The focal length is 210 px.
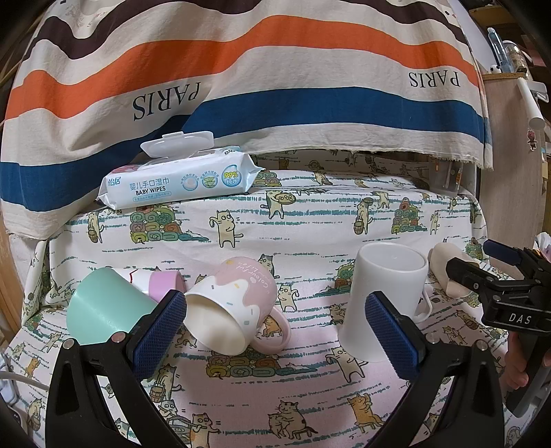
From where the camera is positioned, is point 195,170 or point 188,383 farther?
point 195,170

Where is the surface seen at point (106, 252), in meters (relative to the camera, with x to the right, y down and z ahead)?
(-0.246, 0.032, 0.238)

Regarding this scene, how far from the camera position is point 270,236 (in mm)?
282

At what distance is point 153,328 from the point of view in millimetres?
71

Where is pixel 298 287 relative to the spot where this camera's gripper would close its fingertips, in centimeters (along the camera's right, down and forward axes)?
(3.7, 5.2, 18.5)

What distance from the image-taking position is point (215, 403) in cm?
13.8

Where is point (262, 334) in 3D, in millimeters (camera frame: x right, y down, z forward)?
(-14, 125, 232)

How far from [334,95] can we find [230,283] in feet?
1.04

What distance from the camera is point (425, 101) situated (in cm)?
28.6

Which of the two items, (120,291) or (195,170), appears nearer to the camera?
(120,291)

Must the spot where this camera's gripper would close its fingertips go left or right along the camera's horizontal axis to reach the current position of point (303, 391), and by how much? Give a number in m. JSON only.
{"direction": "right", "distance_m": 0.027}

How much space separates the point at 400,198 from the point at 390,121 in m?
0.14

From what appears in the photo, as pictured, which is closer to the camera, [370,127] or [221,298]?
[221,298]

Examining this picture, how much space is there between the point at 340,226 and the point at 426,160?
42.6cm

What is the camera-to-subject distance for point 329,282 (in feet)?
1.06

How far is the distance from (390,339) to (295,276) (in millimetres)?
245

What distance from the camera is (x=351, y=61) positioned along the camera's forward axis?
25.3cm

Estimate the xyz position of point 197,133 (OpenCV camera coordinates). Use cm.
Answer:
(-10.0, -12.6, 24.2)

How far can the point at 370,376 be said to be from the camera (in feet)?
0.52

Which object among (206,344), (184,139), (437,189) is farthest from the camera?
(437,189)

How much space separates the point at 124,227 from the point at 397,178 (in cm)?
52.6

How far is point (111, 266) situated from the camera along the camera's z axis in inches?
9.72

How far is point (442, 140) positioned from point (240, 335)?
464 millimetres

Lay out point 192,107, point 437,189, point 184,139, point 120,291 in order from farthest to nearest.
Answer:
point 437,189, point 192,107, point 184,139, point 120,291

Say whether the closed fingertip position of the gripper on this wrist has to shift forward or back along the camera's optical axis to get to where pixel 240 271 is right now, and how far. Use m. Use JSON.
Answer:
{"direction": "forward", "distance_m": 0.088}

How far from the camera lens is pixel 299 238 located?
29.1 cm

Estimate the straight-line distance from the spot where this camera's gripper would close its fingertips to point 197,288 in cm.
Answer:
9.2
